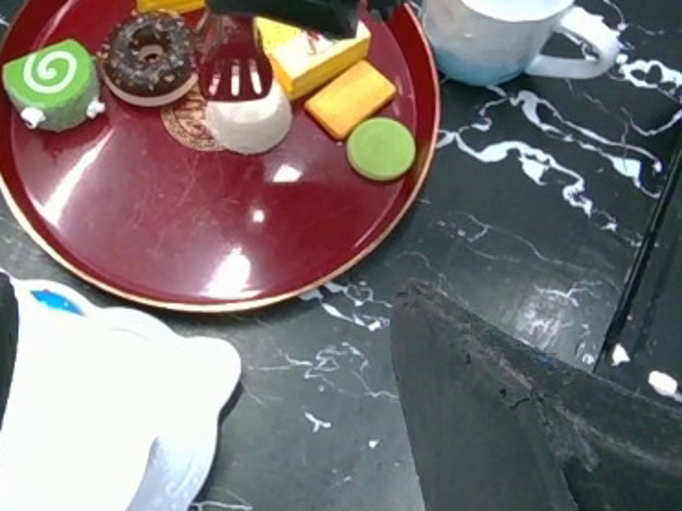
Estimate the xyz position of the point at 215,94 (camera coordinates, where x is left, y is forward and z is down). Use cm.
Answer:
(6.9, 42.6, -8.8)

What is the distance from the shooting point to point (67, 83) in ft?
1.63

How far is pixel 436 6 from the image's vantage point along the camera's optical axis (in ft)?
1.69

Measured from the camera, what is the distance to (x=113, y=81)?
0.51m

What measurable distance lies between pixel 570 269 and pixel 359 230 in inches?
5.33

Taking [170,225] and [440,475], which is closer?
[440,475]

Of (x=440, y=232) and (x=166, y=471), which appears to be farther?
(x=440, y=232)

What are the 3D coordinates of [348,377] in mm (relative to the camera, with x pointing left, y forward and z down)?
(-2, 496, 73)

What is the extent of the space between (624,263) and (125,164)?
32.9 centimetres

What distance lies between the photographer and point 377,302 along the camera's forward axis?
0.51 metres

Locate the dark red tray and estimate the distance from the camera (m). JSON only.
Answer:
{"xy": [166, 232], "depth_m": 0.507}

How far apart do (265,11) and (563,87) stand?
0.28m

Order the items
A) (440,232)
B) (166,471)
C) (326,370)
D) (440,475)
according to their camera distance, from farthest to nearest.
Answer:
(440,232)
(326,370)
(166,471)
(440,475)

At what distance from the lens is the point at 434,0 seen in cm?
51.2

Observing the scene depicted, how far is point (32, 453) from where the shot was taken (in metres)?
0.31

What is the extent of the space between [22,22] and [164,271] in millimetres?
206

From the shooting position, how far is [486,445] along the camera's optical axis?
0.10 metres

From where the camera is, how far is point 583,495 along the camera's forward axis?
0.259ft
